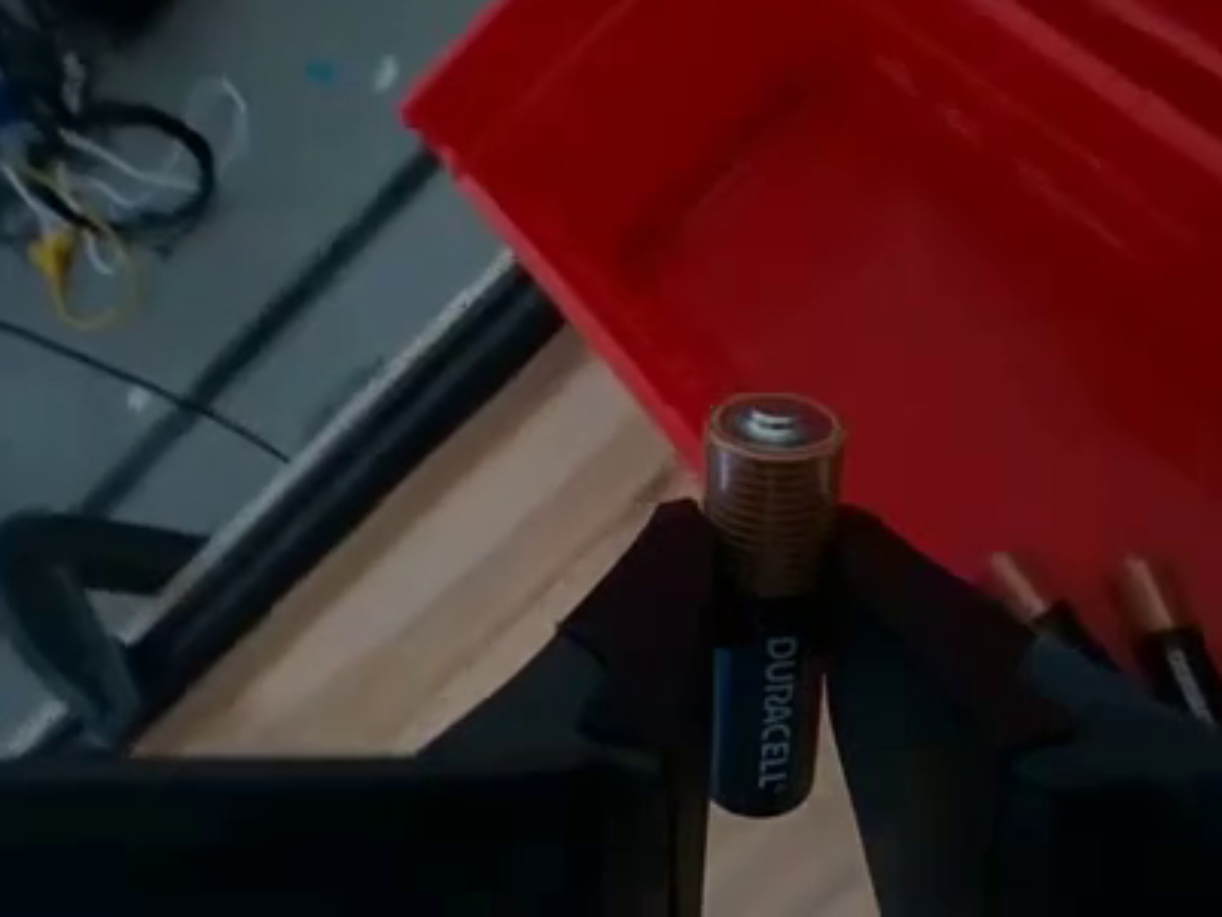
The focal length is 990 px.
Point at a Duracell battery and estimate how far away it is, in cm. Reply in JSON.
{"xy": [772, 443], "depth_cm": 9.6}
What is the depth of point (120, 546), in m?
0.386
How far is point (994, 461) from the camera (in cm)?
24.5
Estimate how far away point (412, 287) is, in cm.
152.8
